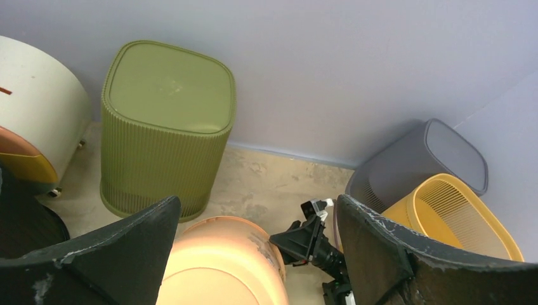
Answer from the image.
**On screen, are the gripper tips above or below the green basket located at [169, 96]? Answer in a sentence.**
In the photo, the gripper tips are below the green basket located at [169, 96].

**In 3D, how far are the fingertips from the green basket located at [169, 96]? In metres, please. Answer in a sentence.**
The green basket located at [169, 96] lies roughly 0.340 m from the fingertips.

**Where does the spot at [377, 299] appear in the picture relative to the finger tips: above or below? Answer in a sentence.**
In the picture, the spot at [377, 299] is below the finger tips.

